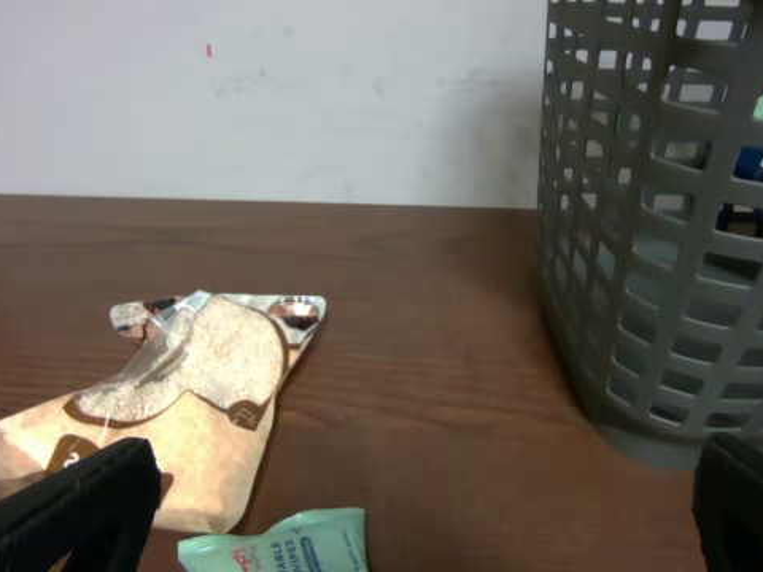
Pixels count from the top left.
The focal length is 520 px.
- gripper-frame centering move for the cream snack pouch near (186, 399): left 12.9cm, down 12.4cm
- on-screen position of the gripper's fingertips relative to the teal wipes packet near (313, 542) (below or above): above
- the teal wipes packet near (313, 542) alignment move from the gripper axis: left 3.8cm, down 12.8cm
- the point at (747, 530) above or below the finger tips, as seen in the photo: below
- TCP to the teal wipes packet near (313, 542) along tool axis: 8.3cm
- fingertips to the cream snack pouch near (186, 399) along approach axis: 17.7cm
